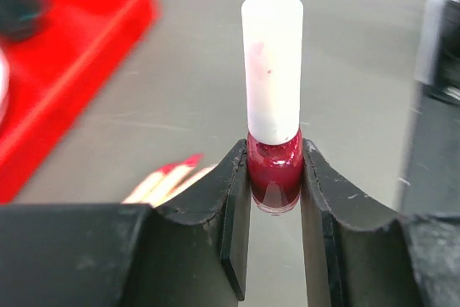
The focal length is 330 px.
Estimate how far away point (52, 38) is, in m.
0.458
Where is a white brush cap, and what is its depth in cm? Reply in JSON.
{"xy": [272, 15], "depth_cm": 8.3}
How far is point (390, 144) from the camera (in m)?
0.417
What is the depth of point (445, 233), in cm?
3.2
